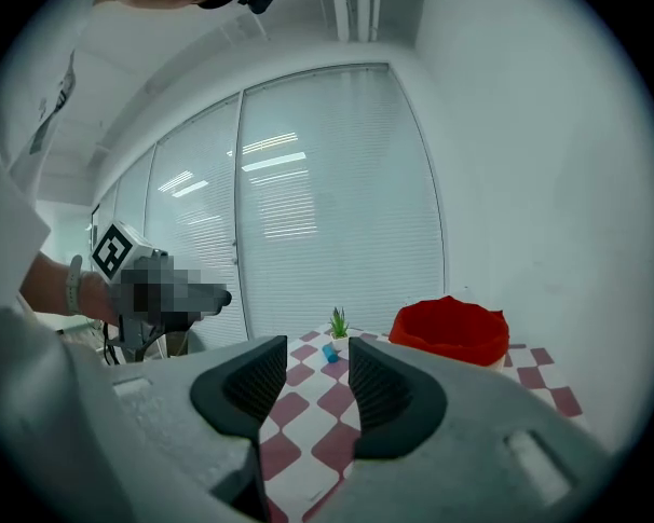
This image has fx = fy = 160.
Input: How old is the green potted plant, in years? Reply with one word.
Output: Unknown
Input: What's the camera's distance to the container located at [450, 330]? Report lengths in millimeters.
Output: about 273 mm
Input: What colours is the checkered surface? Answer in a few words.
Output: White and dark red
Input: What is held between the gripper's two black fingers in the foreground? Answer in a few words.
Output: Nothing, it's empty
